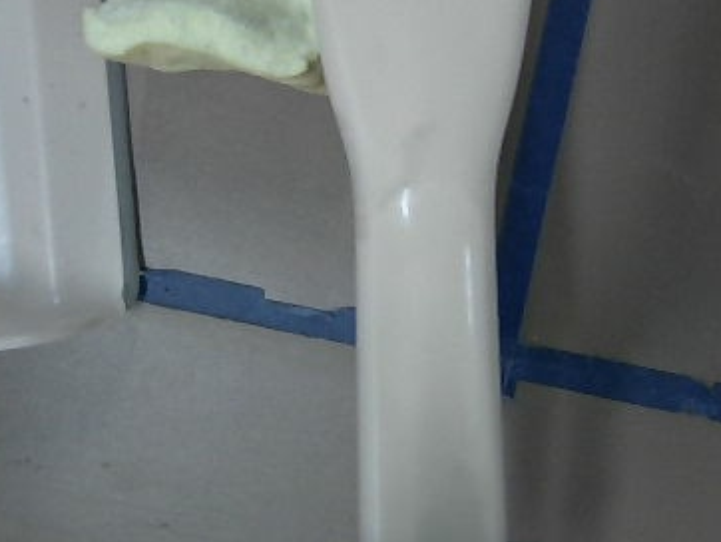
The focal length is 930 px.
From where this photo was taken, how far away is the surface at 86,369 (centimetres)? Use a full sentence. The surface at 86,369 sits 25.0 centimetres from the camera.
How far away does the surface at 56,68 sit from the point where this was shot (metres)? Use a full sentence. Along the camera's viewing axis, the surface at 56,68 is 0.241 metres out.
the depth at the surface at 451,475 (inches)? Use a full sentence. Seen from the camera, the surface at 451,475 lies at a depth of 5.7 inches.
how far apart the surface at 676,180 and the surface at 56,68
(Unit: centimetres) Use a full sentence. Taking depth into account, the surface at 676,180 and the surface at 56,68 are 16.2 centimetres apart.
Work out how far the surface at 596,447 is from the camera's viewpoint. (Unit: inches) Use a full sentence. In camera coordinates, the surface at 596,447 has a depth of 9.7 inches.
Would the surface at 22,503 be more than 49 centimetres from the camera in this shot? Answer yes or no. No.
